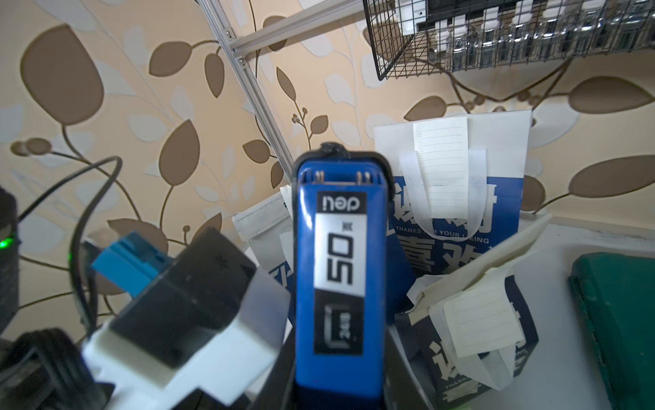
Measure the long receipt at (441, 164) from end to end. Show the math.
Actual size ≈ 13.8 cm
Opposite edges: (440, 118), (443, 218)
Apparent size = √((443 − 440)² + (218 − 118)²) = 100 px
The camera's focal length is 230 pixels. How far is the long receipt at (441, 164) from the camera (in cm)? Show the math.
Distance = focal length × actual size / apparent size = 230 × 13.8 / 100 = 31.7 cm
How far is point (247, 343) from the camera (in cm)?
7.9
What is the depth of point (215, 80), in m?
0.61
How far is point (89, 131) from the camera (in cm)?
44.6
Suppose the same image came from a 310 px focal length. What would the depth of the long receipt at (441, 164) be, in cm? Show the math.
Distance = focal length × actual size / apparent size = 310 × 13.8 / 100 = 42.8 cm
